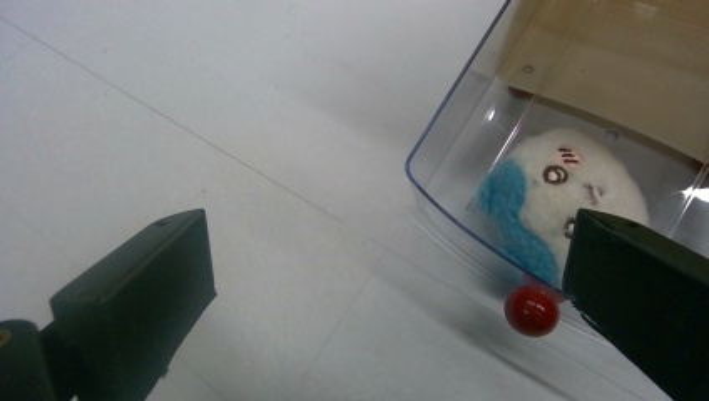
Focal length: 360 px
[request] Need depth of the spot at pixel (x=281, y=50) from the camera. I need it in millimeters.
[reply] 234 mm
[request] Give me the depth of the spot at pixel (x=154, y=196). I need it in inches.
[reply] 7.7 in
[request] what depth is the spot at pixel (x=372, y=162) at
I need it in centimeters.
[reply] 19.3 cm
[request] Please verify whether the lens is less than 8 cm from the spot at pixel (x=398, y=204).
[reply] nope
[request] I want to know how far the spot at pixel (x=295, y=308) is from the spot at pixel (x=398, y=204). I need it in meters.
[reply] 0.070 m
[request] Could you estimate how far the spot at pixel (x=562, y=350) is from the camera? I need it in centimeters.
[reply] 14.8 cm
